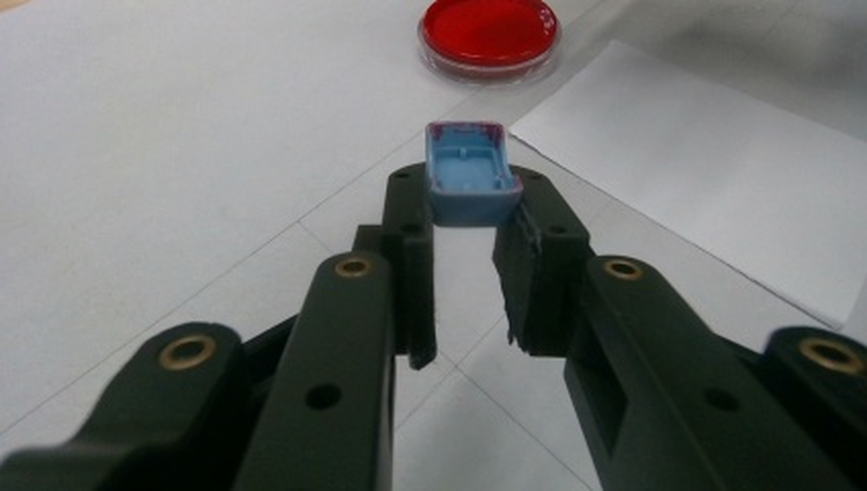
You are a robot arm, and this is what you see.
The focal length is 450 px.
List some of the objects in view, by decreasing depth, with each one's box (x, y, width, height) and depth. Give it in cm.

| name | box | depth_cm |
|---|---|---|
| red petri dish | [419, 0, 141, 80] | 24.1 |
| white paper sheet | [511, 43, 356, 284] | 19.0 |

